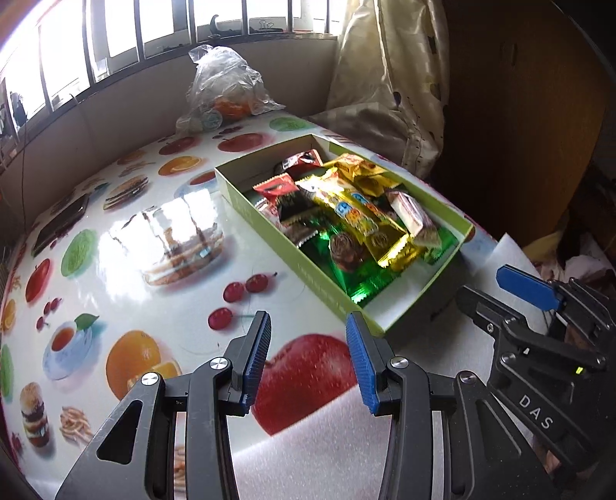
sensor-to-point at (388, 98) distance = 55.3 centimetres
Euclidean the point at (209, 250)–the point at (197, 339) = 8.9 centimetres
measured depth of the point at (197, 339) = 16.1 centimetres
the point at (143, 94) camera range = 36.7 centimetres
the point at (390, 262) z distance from camera = 16.3 centimetres
the point at (209, 250) depth (from camera) = 21.5 centimetres
the point at (465, 175) camera range = 67.6 centimetres
the point at (442, 402) depth from viewpoint = 6.0 centimetres
